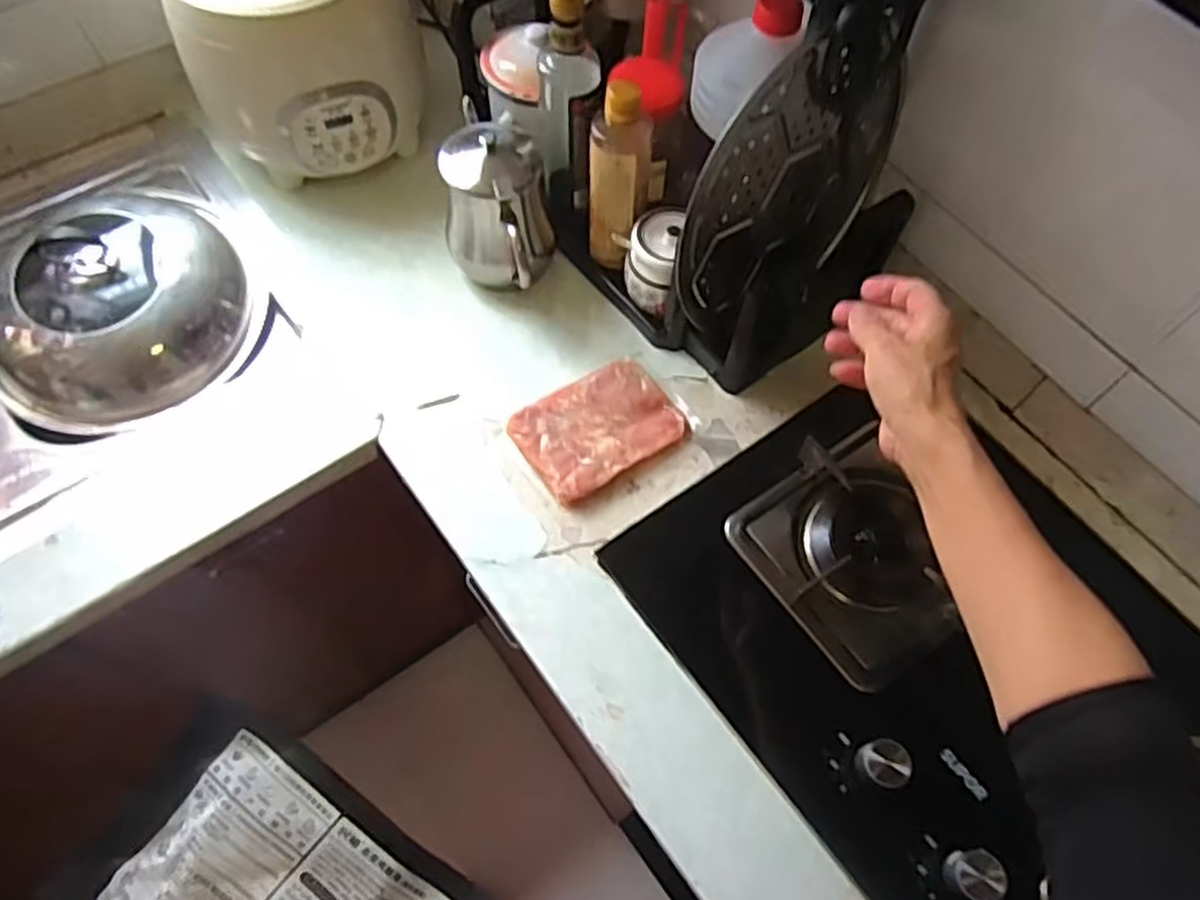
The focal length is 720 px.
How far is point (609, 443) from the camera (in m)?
0.741
